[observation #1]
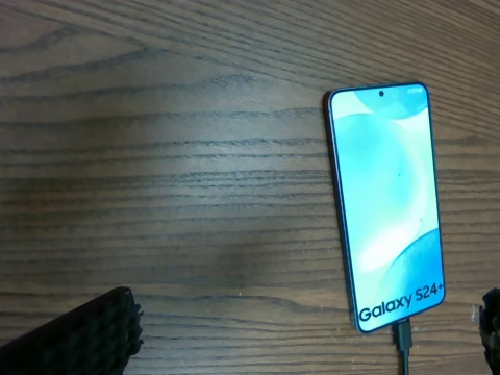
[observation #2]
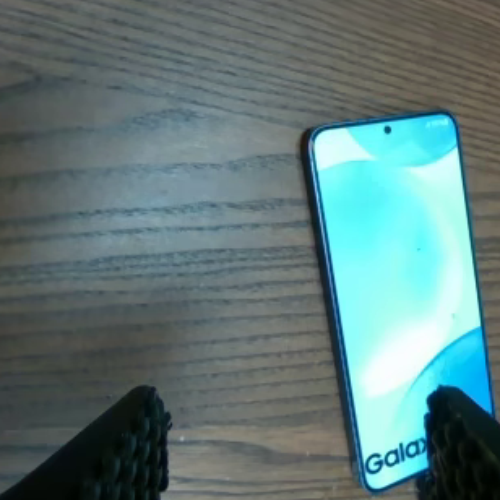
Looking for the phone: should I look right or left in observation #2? right
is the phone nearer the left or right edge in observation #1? right
